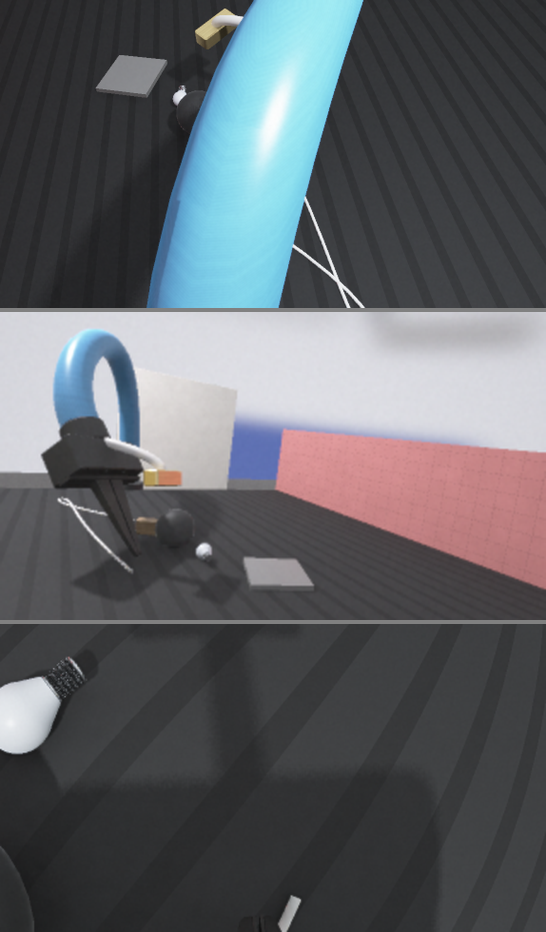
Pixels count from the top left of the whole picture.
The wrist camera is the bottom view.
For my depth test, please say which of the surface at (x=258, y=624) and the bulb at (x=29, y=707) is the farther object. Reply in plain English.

That would be the surface at (x=258, y=624).

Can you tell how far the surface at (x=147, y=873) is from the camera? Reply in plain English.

The surface at (x=147, y=873) sits about 10.7 cm away.

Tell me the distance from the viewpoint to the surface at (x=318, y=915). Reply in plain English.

Close to 11.7 cm.

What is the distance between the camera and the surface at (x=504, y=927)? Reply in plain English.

It's 13.6 cm away.

